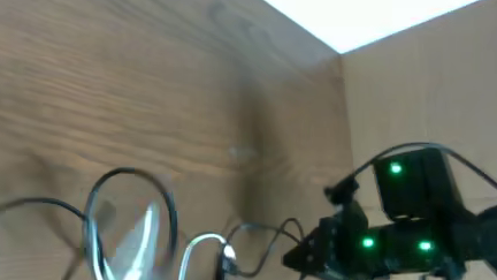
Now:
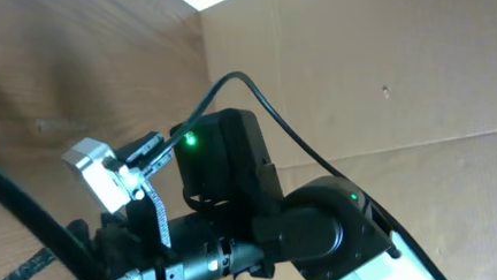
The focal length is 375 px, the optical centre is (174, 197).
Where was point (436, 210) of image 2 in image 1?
out of view
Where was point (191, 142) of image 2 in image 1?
[396, 170]
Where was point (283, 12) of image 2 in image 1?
[431, 54]
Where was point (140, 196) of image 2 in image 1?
moved
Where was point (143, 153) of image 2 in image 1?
moved
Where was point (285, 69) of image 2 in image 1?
[431, 108]
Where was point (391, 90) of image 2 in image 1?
out of view
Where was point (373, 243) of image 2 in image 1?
moved
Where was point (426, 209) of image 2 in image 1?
out of view
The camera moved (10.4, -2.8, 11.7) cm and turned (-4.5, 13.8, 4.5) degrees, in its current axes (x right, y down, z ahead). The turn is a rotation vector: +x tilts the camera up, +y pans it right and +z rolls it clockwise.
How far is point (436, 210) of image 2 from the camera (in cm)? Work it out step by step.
In image 1: out of view, so can't triangulate
Depth by eye ≈ 70.0 cm
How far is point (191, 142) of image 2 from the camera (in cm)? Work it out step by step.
In image 1: (396, 170)
Lens distortion: small
With the camera's turn undone = (396, 170) rotated by (4.5, -13.8, -4.5) degrees = (285, 132)
Disparity in x = 285 - 191 = 94 px
Pixels from centre = 285 - 174 = 111 px
Depth = (focal length × move right - pixels from centre × move ahead) / disparity = (375 × 10.4 - 111 × 11.7) / 94 = (3900 - 1298.7) / 94 = 2601.3 / 94 = 27.7 cm
